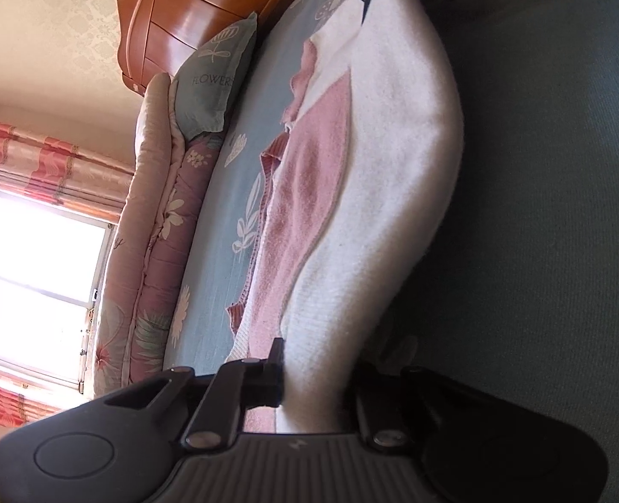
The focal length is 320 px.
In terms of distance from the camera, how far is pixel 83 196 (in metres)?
1.853

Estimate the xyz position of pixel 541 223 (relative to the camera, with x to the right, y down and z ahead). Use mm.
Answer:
(79, -11, 87)

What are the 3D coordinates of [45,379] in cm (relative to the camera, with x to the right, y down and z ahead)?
(-209.3, 97.9, 172.0)

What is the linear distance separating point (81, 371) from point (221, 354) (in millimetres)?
2407

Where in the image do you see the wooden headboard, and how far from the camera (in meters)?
[181,21], 0.861 meters

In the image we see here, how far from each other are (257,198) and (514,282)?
0.327 metres

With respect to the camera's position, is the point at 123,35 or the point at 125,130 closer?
the point at 123,35

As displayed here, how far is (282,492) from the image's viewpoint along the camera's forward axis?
0.145 feet

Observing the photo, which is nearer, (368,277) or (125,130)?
(368,277)

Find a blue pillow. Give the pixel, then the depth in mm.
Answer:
[215, 84], 705 mm

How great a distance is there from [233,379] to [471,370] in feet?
0.264

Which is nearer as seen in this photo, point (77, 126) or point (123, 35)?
point (123, 35)

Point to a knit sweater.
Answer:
(391, 187)

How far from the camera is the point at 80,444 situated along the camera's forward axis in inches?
1.82

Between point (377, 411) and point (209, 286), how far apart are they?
1.466 ft

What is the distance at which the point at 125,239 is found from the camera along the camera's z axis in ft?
2.400

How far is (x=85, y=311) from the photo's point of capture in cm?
198.4

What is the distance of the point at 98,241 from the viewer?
81.52 inches

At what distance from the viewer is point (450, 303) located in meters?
0.113

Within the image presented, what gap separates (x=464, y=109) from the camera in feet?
0.424
